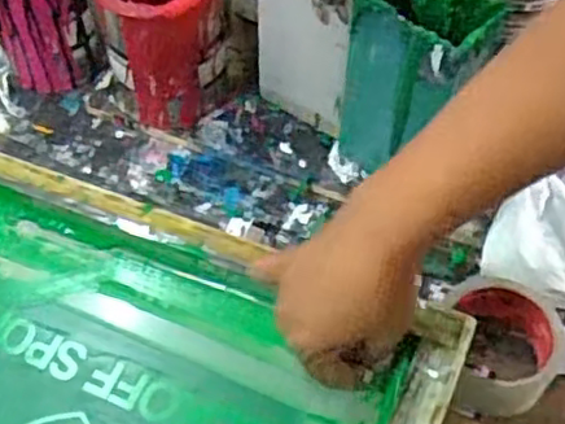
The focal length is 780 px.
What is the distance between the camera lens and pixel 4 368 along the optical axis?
0.604m

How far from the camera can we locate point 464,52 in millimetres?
575

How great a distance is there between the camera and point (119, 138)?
754mm

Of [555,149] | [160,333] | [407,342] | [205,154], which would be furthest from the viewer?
[205,154]

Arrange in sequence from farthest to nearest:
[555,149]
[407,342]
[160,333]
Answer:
[160,333], [407,342], [555,149]

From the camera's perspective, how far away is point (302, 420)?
56.2 cm

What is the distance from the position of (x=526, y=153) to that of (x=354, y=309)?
0.124m

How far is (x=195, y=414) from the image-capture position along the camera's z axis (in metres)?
0.577

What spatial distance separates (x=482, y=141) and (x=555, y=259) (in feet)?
0.877

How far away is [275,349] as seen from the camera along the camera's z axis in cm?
58.8

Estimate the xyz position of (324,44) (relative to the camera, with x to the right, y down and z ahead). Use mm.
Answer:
(34, -137, 648)

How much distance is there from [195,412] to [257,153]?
0.256 meters

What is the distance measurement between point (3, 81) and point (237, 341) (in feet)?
1.309

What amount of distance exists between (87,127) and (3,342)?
243mm

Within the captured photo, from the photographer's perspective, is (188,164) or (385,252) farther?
(188,164)

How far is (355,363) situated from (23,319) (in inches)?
10.75

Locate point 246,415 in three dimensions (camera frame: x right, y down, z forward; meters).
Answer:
(-0.026, 0.148, 0.570)

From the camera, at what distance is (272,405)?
56.9cm

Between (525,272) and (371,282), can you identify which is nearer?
(371,282)

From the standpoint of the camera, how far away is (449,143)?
0.421m

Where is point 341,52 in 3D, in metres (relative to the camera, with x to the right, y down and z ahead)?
(0.047, -0.129, 0.643)

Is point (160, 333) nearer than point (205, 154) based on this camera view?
Yes

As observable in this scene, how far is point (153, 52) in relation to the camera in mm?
671
